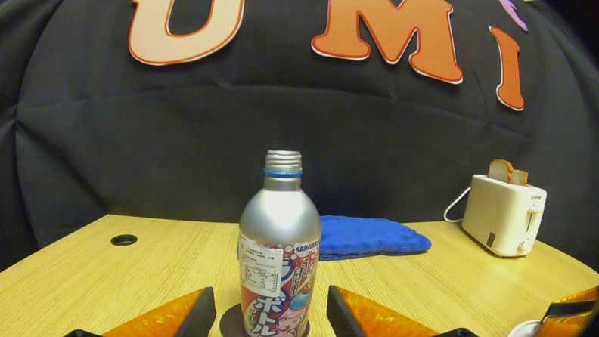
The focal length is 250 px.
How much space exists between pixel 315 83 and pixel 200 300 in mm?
458

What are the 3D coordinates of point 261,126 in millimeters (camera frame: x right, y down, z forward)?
(-75, -97, 475)

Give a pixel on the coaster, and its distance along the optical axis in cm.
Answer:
(232, 329), 17.4 cm

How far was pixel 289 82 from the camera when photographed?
1.502ft

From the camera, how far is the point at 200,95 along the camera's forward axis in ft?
1.466

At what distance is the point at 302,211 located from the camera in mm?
151

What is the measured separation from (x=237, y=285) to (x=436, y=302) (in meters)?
0.261

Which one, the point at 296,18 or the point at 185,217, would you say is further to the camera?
the point at 185,217

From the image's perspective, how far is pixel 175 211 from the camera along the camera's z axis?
1.650 ft

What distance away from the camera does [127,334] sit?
0.064 metres

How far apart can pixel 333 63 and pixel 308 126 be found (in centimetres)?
16.3

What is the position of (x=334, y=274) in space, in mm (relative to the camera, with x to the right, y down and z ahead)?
(53, 164, 303)

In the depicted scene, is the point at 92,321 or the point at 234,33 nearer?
the point at 92,321

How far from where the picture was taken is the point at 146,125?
1.465ft

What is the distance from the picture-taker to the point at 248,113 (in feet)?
1.531

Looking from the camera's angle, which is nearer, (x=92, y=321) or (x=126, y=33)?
(x=92, y=321)

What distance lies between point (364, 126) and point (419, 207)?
27.6cm

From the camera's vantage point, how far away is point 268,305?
14.9 cm
